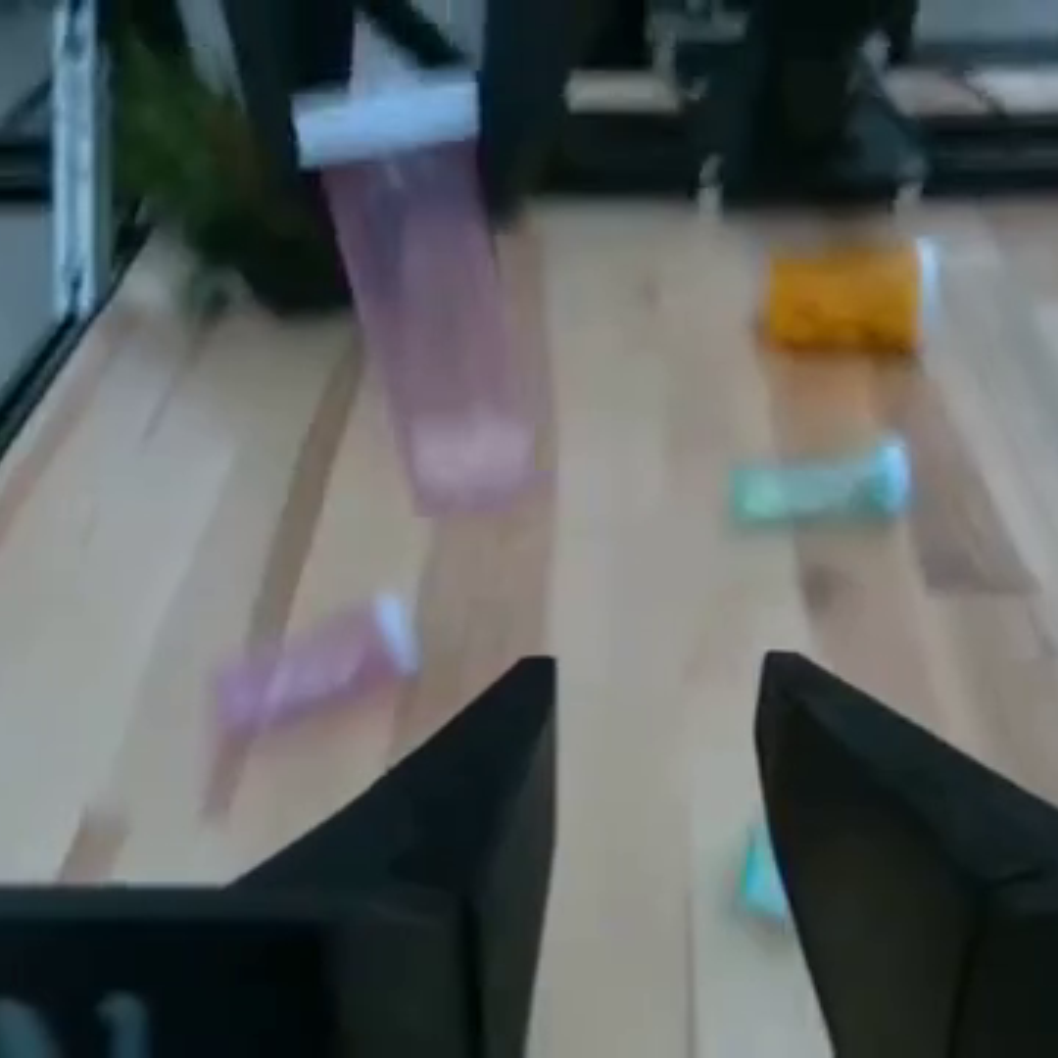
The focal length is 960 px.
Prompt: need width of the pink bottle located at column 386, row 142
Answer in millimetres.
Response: To fit around the pink bottle located at column 386, row 142, the fingers should spread 23mm.

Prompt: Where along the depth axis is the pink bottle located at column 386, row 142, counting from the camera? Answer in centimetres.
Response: In camera coordinates, the pink bottle located at column 386, row 142 has a depth of 13.6cm.

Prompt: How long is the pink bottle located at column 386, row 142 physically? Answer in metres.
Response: The overall length of the pink bottle located at column 386, row 142 works out to 0.070m.

